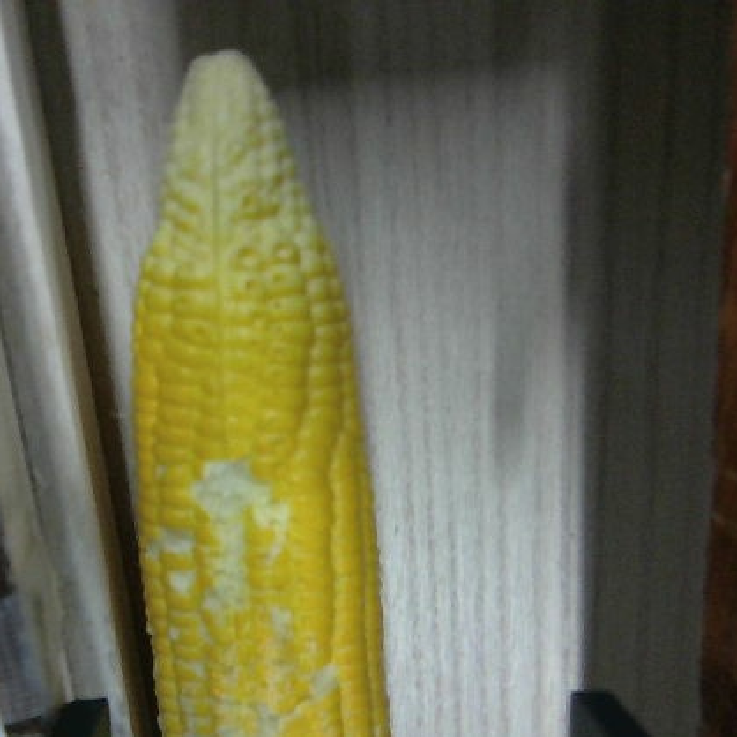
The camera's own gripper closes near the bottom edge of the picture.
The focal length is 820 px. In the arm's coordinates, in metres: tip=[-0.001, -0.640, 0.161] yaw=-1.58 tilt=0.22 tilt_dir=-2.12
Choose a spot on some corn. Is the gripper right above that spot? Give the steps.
Corn: pixel (260, 572)
Where the gripper would land: (334, 719)
Error right in the picture ≈ -0.015 m
Error up in the picture ≈ 0.034 m
Picture right, in the arm's axes = (cos(yaw), sin(yaw)) = (cos(-1.58), sin(-1.58)) = (-0.009, -1.000)
Picture up, in the arm's axes = (-sin(yaw), cos(yaw)) = (1.000, -0.009)
Move = error right × picture right + error up × picture up = -0.015 × (-0.009, -1.000) + 0.034 × (1.000, -0.009) = (0.034, 0.015) m
Goal = tip + move = (-0.001, -0.640) + (0.034, 0.015) = (0.033, -0.625) m
Length of the move = √(0.034² + 0.015²) = 0.037 m
Lined up (within 0.02 m)? 0.037 ≥ 0.02, so no
